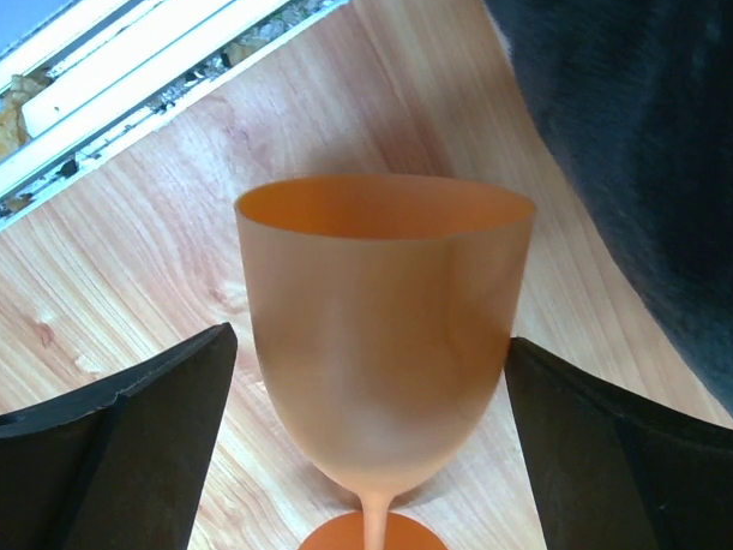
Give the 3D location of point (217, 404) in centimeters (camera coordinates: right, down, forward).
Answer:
(-4.3, 3.8, 13.5)

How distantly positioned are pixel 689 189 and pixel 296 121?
0.407 ft

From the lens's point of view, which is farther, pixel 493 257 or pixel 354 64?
pixel 354 64

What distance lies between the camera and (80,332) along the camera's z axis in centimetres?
19.4

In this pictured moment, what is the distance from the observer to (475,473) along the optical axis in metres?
0.221

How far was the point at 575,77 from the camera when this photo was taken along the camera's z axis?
0.313ft

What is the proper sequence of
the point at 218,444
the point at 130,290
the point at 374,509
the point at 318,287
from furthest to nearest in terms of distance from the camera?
the point at 218,444, the point at 130,290, the point at 374,509, the point at 318,287

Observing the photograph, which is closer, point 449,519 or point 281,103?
point 281,103

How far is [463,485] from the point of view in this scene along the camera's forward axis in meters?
0.223

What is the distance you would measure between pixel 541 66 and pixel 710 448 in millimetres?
83

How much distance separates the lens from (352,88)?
16.2 centimetres

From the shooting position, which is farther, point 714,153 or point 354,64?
point 354,64

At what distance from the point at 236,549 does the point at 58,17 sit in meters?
0.259

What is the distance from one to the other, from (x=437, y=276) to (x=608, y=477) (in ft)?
0.166

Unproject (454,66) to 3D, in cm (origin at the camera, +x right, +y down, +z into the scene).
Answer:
(3.0, -7.1, 16.0)

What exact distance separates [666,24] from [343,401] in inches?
3.96

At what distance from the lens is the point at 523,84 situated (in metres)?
0.121

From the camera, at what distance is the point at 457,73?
16.0cm

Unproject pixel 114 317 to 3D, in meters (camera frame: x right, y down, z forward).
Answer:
(-0.104, 0.018, 0.192)

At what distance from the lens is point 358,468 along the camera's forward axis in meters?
0.131

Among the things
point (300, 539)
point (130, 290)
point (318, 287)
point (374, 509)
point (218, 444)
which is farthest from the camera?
point (300, 539)

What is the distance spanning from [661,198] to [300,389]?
9.3cm

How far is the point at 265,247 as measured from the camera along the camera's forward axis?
0.114m
